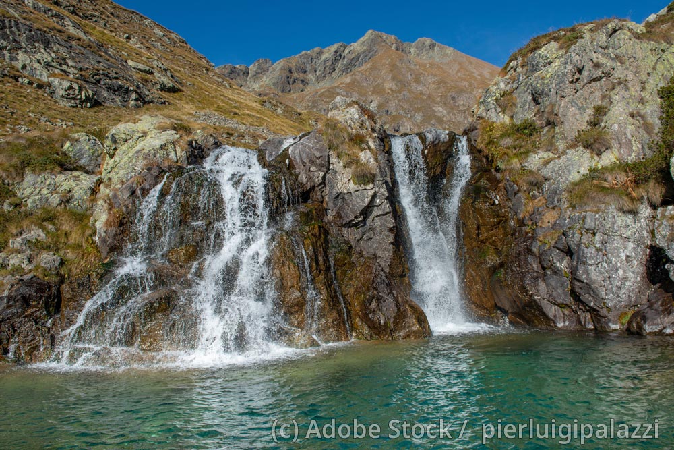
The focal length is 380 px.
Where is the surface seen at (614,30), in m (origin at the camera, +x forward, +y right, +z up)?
(25.08, 18.19, 12.73)

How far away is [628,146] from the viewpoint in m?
20.7

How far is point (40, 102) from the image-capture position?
37.4m

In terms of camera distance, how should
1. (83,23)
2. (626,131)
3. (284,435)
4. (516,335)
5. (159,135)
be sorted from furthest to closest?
(83,23) > (159,135) > (626,131) > (516,335) > (284,435)

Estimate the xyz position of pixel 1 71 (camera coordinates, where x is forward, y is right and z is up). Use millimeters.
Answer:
(38875, -34160, 15555)

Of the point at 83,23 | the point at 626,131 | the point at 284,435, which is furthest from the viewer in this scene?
the point at 83,23

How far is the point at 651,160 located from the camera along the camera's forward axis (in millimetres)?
19047

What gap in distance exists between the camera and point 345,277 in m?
20.5

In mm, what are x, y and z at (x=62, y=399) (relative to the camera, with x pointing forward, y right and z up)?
(11336, -8143, -5155)

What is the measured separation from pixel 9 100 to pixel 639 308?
4936 centimetres

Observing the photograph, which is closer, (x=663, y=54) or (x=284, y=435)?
(x=284, y=435)

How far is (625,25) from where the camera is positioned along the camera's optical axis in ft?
81.6

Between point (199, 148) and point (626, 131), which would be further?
point (199, 148)

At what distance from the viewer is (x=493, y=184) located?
24.5 metres

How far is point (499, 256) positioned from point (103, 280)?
21005 millimetres

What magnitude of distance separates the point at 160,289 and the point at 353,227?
1057cm

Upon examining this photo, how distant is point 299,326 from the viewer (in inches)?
722

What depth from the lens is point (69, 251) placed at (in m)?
19.8

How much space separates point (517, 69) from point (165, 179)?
89.2 feet

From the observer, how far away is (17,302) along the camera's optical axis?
17016 mm

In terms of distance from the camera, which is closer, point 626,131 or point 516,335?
point 516,335

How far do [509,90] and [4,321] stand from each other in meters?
33.6

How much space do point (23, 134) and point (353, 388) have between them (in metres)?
29.2
